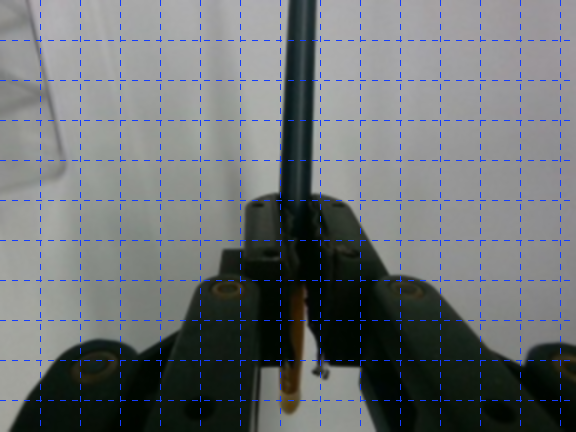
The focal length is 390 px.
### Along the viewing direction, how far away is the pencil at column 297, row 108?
Close to 0.089 metres.

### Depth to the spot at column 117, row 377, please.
It's about 0.053 metres away.

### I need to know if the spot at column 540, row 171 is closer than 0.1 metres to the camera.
No.

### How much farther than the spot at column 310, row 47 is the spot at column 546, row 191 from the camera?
The spot at column 546, row 191 sits 0.102 metres further back.

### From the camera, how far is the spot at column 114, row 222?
It's about 0.198 metres away.

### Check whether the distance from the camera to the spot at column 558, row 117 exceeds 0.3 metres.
No.

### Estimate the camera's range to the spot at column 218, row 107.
I'd say 0.194 metres.

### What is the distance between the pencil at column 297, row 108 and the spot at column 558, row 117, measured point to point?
Roughly 0.159 metres in a straight line.

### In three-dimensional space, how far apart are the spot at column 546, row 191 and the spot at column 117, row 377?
Straight line: 0.201 metres.

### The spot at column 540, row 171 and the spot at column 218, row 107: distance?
Roughly 0.156 metres.

